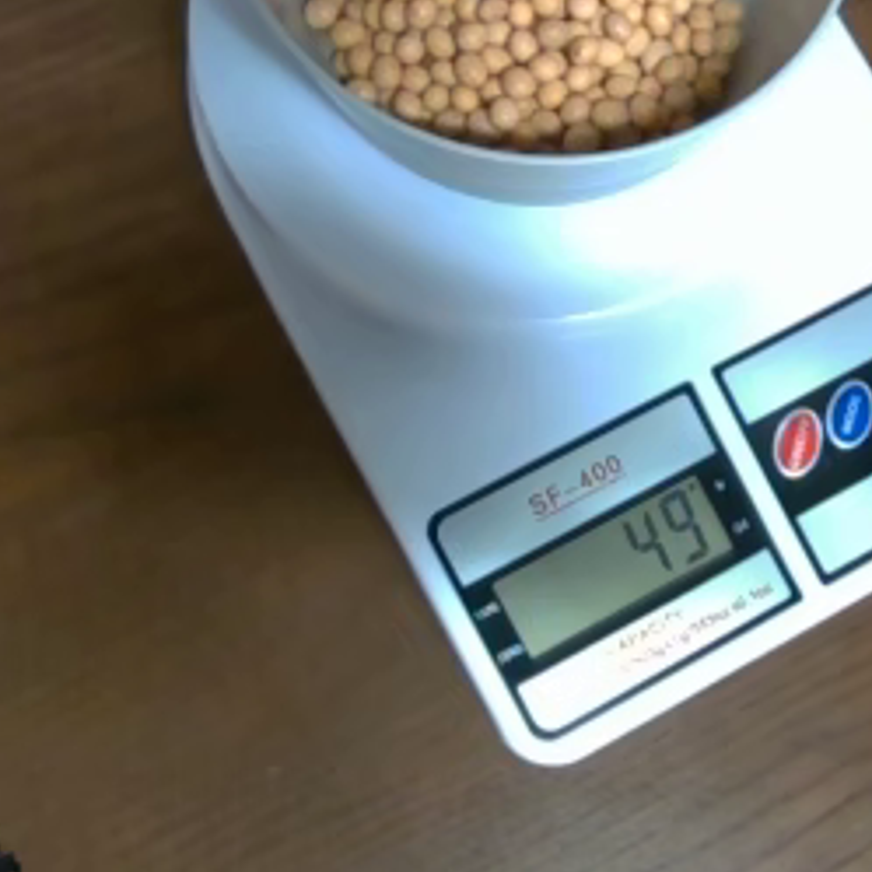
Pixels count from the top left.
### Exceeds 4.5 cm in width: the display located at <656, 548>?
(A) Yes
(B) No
(B) No

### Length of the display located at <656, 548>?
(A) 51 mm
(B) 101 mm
(A) 51 mm

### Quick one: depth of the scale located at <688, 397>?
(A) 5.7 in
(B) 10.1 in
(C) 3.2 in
(B) 10.1 in

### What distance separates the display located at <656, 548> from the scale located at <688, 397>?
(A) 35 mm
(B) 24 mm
(A) 35 mm

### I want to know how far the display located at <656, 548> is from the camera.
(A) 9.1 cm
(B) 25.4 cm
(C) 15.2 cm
(B) 25.4 cm

